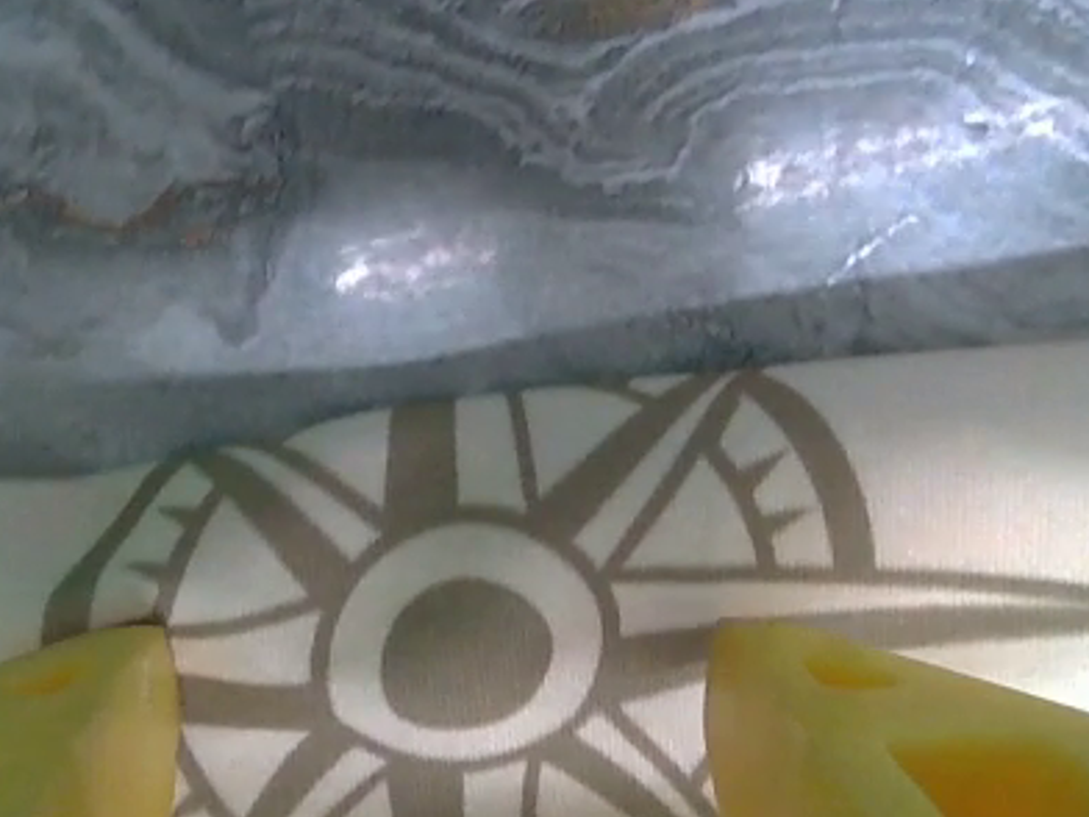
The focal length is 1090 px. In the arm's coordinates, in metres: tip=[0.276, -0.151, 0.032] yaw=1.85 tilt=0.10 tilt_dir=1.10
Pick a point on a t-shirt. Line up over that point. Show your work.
T-shirt: pixel (468, 565)
Where the gripper would land: (436, 674)
Gap right in the image ≈ 0.002 m
Gap up in the image ≈ 0.008 m
Image right, in the arm's axes = (cos(yaw), sin(yaw)) = (cos(1.85), sin(1.85)) = (-0.276, 0.961)
Image up, in the arm's axes = (-sin(yaw), cos(yaw)) = (-0.961, -0.276)
Move = gap right · image right + gap up · image up = 0.002 · (-0.276, 0.961) + 0.008 · (-0.961, -0.276) = (-0.008, 0.000) m
New position = tip + move = (0.276, -0.151) + (-0.008, 0.000) = (0.268, -0.151) m
Distance to move = √((-0.008)² + 0.000²) = 0.008 m
Lined up already (within 0.02 m)? 0.008 < 0.02, so yes
